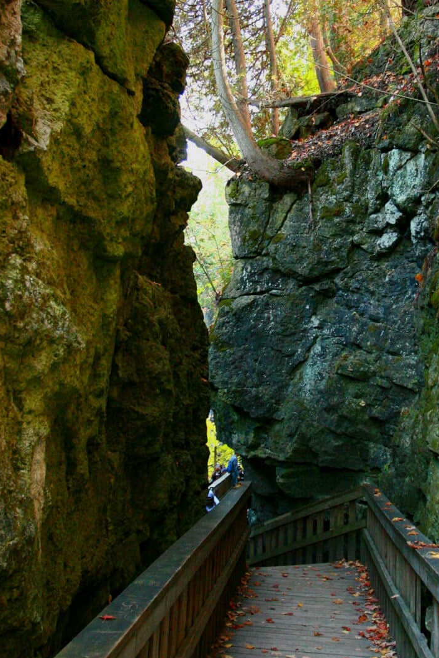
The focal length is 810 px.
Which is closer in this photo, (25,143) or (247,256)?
(25,143)

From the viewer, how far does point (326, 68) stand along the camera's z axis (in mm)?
14960

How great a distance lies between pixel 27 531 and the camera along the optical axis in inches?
149

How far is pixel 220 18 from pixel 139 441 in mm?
8762

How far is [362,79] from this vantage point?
13.4 metres

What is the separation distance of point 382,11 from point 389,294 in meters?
4.70

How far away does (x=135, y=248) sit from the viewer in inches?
223

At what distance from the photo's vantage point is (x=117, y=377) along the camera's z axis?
234 inches

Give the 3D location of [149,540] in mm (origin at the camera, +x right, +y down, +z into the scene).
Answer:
(-560, 1738, 6859)

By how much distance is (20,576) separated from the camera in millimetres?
3688

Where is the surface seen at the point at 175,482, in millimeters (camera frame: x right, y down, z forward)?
(-379, 1381, 7465)

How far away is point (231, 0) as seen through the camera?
14161mm

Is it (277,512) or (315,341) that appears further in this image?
(277,512)

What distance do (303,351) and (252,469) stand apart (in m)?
3.04

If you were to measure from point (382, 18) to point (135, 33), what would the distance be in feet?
29.6

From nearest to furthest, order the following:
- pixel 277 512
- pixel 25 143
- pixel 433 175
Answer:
pixel 25 143 → pixel 433 175 → pixel 277 512

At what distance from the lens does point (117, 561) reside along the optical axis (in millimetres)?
5615

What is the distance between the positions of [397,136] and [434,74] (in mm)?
1214

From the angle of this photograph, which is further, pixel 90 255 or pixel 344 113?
pixel 344 113

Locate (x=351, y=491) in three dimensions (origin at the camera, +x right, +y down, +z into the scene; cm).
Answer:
(208, 252, 1262)

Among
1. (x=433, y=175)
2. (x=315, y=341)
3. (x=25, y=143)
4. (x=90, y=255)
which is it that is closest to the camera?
(x=25, y=143)

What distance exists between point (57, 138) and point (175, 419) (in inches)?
150

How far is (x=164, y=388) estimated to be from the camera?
22.1 ft
